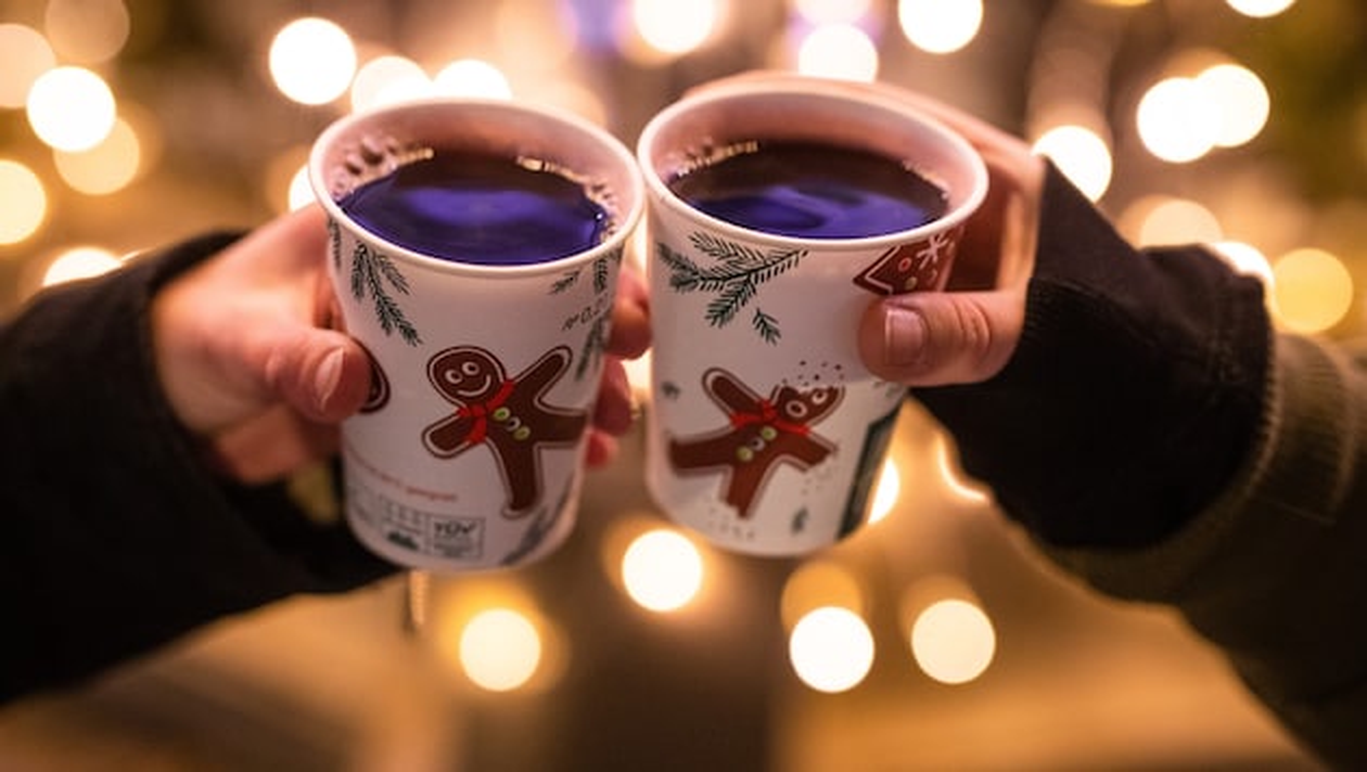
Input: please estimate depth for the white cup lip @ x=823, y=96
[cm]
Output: 50.5 cm
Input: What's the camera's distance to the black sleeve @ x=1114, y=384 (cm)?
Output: 50.4 cm
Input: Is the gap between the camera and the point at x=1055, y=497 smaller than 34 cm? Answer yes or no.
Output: no
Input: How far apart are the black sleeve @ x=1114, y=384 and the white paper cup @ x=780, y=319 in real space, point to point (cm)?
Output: 8.9 cm
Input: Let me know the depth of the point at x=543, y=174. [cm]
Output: 50.0 cm
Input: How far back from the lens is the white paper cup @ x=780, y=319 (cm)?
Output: 46.9 cm
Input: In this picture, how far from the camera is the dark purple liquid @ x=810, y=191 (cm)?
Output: 49.8 cm
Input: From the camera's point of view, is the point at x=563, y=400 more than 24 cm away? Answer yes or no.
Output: yes
